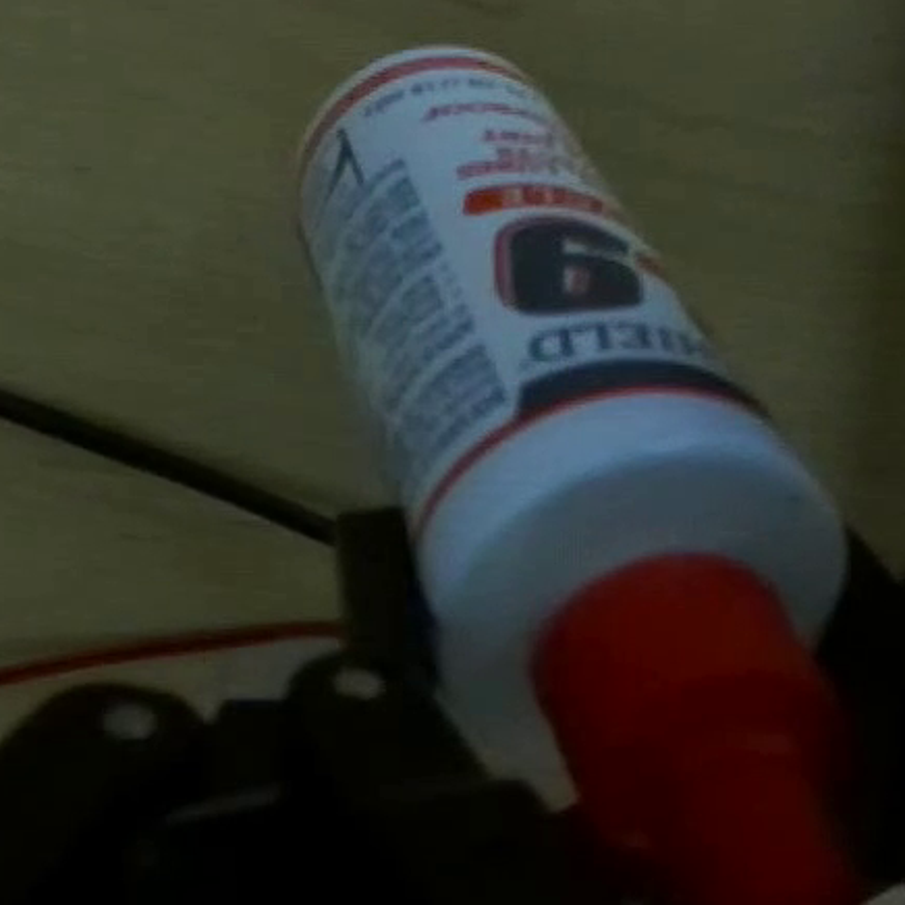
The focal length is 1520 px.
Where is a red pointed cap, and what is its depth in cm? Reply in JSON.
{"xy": [692, 708], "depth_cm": 13.4}
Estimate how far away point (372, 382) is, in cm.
17.0
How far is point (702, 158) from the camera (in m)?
0.252
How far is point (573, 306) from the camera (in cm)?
15.7
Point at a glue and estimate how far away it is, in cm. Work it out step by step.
Pixel: (627, 532)
Edge pixels: (417, 560), (781, 442)
Size in the image = sqrt((781 - 417)**2 + (560 - 442)**2) = 383 px
Actual size ~ 3.7 cm
Distance = focal length * actual size / size in the image = 1520 * 3.7 / 383 = 14.7 cm
